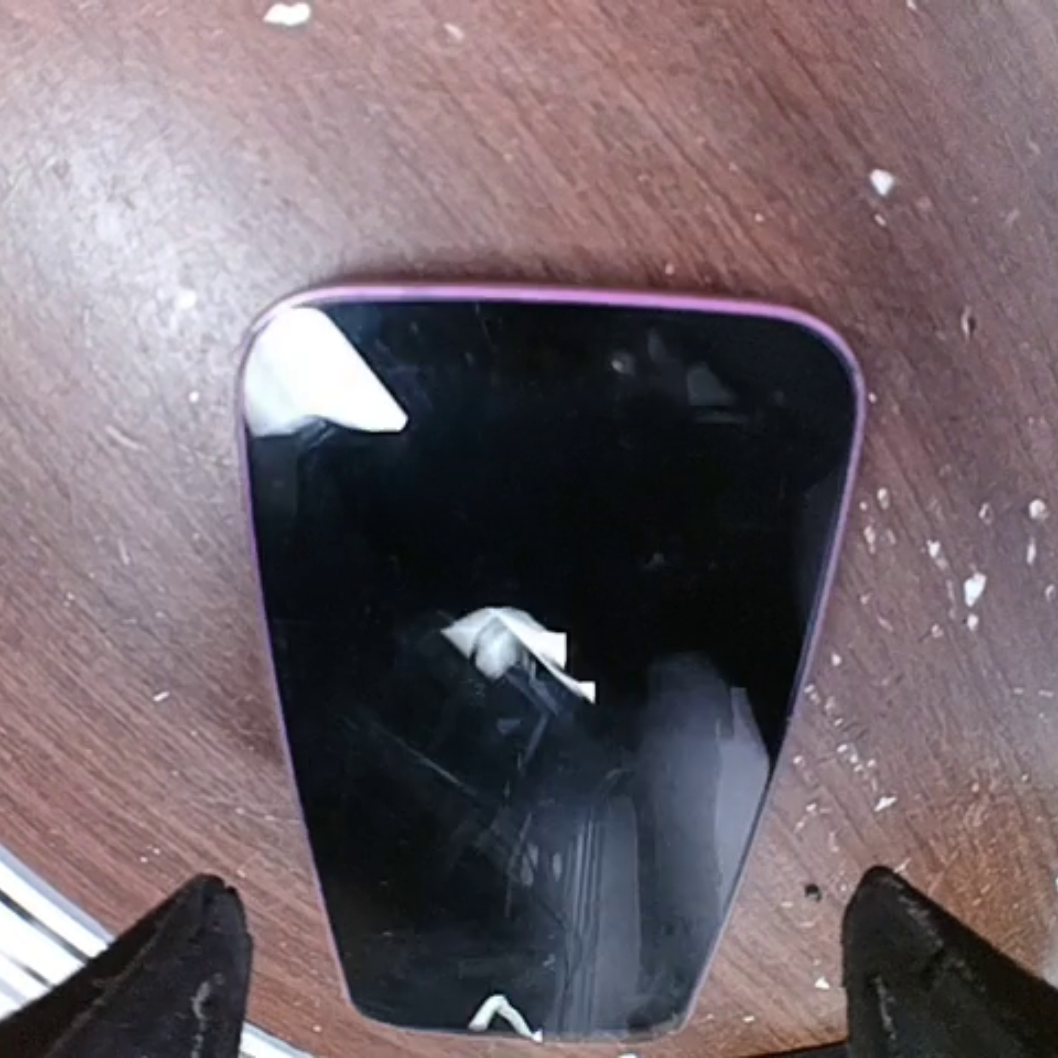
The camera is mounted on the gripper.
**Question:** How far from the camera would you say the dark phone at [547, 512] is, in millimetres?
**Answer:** 86

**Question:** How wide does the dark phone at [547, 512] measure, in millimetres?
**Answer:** 71

